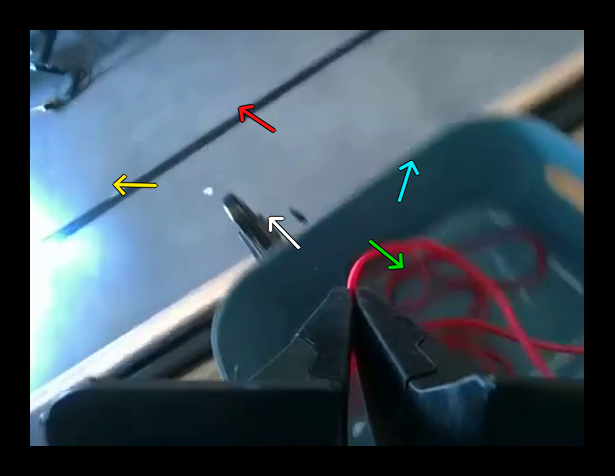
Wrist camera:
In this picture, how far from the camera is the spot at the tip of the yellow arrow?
1.77 m
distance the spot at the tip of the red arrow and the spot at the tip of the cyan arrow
1.67 m
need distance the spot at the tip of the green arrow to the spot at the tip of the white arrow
1.18 m
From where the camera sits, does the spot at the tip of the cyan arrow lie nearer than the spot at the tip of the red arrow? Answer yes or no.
Yes
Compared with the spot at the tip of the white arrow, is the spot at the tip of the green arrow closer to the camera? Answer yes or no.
Yes
